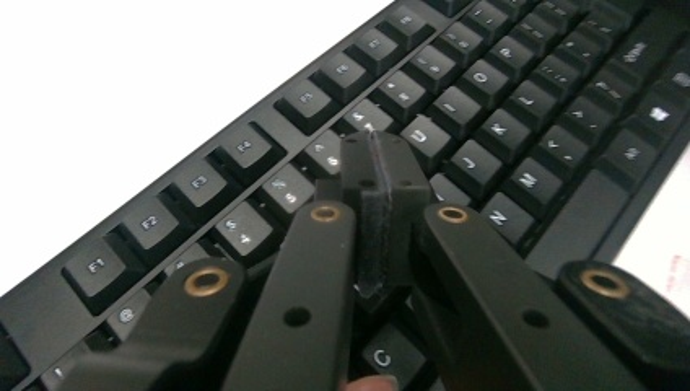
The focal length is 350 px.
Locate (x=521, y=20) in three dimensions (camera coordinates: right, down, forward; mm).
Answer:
(77, -77, 154)

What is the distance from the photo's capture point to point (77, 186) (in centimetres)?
13.6

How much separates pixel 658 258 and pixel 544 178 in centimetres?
5.9

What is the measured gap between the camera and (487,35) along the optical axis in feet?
0.48

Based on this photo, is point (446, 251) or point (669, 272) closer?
point (446, 251)

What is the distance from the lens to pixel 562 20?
5.91 inches

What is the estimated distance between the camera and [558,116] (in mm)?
135

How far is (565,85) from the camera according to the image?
0.14 m

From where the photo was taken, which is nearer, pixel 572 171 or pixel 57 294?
pixel 57 294

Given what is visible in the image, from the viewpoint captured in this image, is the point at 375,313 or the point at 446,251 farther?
the point at 375,313

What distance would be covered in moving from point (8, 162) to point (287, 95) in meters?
0.12

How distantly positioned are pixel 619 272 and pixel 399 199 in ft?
0.14

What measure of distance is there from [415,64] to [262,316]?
11.5cm

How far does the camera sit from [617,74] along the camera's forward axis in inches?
5.52

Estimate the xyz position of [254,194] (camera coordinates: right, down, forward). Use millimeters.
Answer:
(-30, 0, 117)

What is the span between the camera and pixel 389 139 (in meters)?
0.10

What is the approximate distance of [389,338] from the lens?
0.325ft
